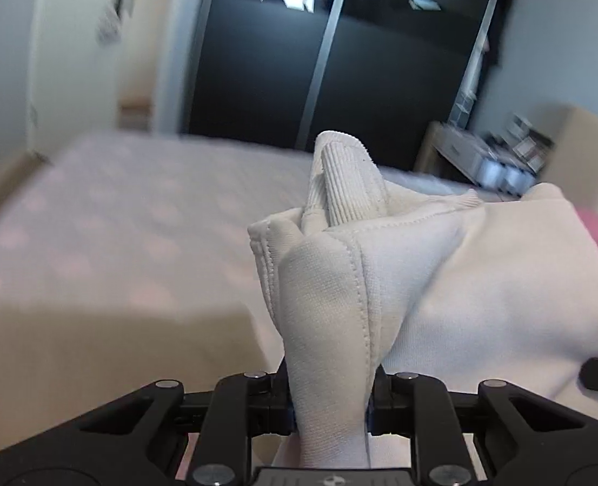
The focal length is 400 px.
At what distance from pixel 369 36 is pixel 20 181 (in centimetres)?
200.6

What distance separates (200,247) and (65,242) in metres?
0.275

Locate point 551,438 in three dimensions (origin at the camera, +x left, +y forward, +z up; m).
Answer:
(-0.047, 0.059, -0.036)

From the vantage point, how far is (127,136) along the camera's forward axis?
1227mm

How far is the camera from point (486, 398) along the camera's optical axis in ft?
0.262

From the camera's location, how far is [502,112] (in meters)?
2.064

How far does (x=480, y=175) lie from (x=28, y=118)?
2.373 m

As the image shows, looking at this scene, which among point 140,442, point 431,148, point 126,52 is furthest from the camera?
point 431,148

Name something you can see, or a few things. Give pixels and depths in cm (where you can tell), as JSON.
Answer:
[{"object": "bed", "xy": [88, 235], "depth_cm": 73.5}, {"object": "ribbed cuff", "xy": [342, 181]}, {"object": "cream sweatshirt", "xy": [466, 278]}]

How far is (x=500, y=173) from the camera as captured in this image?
1.686 m

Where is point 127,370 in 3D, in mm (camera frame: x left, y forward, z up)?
(189, 399, -136)

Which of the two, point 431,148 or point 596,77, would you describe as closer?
point 596,77

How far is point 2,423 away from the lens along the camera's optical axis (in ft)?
0.993

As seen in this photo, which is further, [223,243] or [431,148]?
[431,148]

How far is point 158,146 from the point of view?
3.947 ft

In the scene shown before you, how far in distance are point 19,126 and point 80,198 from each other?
4.854 ft

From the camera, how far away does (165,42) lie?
1.805 m

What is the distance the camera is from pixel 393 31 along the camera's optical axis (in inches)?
77.34
